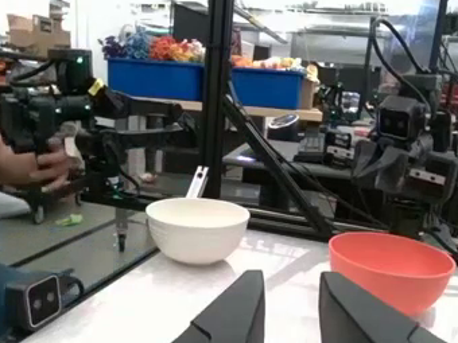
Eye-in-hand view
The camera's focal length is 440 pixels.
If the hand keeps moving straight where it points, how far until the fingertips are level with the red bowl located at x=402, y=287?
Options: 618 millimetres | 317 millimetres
317 millimetres
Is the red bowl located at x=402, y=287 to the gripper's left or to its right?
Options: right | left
right
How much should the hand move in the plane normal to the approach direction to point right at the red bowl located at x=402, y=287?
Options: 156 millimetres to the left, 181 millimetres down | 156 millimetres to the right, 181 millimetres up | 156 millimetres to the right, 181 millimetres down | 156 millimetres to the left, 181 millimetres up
156 millimetres to the right, 181 millimetres down
